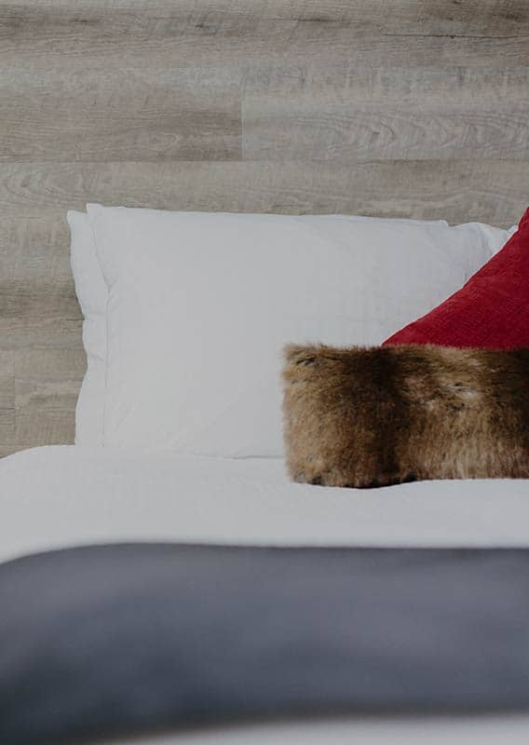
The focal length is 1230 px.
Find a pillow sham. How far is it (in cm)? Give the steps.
Position in the image: (248, 313)
Opposite edges: (106, 361), (505, 231)
Size in the image = sqrt((505 - 106)**2 + (361 - 231)**2) = 420 px
Physical size ~ 72.0 cm
Depth = focal length * physical size / size in the image = 1230 * 72.0 / 420 = 210.9 cm
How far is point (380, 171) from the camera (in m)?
2.48
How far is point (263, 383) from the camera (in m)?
2.06
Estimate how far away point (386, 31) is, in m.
2.46
